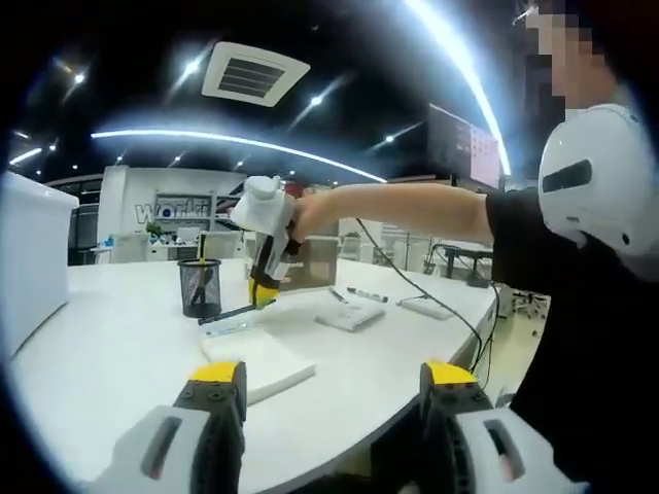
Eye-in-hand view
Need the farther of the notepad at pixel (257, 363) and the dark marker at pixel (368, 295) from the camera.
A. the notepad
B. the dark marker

B.

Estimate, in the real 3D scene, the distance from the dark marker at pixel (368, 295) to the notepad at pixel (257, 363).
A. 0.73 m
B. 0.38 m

B.

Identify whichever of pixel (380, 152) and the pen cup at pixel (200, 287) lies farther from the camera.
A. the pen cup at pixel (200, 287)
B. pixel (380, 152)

B.

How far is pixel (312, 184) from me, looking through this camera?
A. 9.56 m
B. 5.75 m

B.

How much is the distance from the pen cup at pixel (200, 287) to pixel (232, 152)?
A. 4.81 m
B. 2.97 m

A.

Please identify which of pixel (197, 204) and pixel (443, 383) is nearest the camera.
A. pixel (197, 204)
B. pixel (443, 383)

B.

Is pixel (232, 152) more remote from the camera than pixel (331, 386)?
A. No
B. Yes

B.

